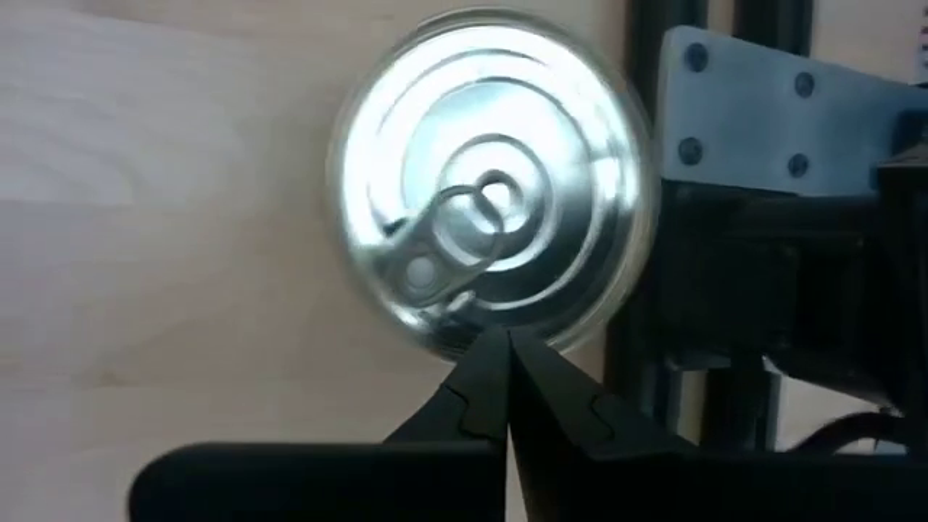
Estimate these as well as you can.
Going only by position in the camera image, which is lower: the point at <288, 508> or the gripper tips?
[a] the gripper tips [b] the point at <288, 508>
b
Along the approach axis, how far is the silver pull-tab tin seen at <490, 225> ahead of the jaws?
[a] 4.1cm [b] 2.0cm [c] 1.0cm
b
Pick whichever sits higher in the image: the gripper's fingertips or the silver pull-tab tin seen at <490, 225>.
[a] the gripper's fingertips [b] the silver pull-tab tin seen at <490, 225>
b
